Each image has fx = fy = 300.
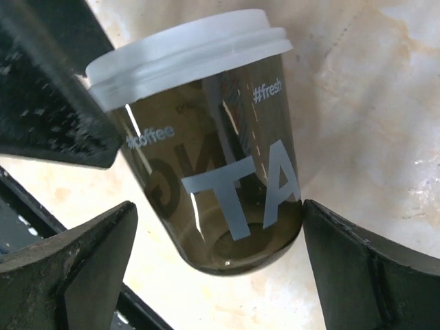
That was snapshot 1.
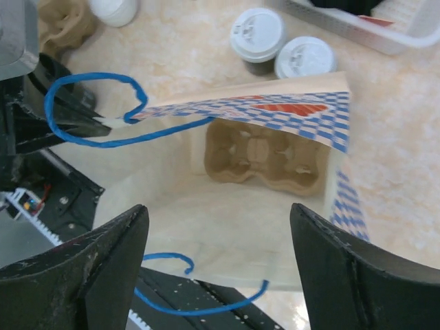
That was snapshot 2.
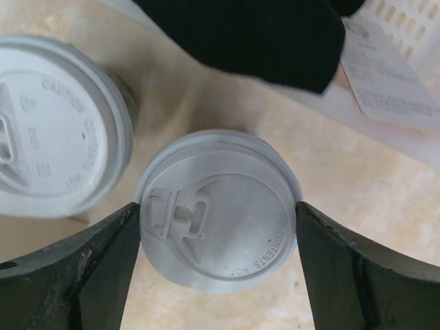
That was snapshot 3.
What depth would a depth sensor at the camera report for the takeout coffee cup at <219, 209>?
5.5in or so.
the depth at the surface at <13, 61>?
Depth: 4.9in.
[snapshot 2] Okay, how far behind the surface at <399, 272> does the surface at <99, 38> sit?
It's 23.2in deeper.
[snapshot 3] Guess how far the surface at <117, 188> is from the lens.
10.0in or so.
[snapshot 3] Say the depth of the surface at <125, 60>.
8.8in.
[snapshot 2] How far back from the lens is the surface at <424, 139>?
Roughly 19.3in from the viewpoint.
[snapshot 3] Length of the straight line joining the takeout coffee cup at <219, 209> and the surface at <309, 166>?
Roughly 5.5in in a straight line.
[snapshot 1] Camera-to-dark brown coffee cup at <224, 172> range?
The dark brown coffee cup at <224, 172> sits about 4.2in away.
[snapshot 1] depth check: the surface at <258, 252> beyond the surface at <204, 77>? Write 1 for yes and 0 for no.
1
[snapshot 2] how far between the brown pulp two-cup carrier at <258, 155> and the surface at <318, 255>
Just about 14.7in.
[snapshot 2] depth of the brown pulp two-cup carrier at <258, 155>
The brown pulp two-cup carrier at <258, 155> sits about 18.7in away.
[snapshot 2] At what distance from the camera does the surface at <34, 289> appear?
I'd say 2.3in.
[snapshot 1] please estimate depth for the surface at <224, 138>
Estimated at 4.0in.
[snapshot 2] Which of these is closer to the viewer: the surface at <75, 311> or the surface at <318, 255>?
The surface at <75, 311> is in front.
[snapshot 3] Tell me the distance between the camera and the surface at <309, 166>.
The camera is 10.0in from the surface at <309, 166>.
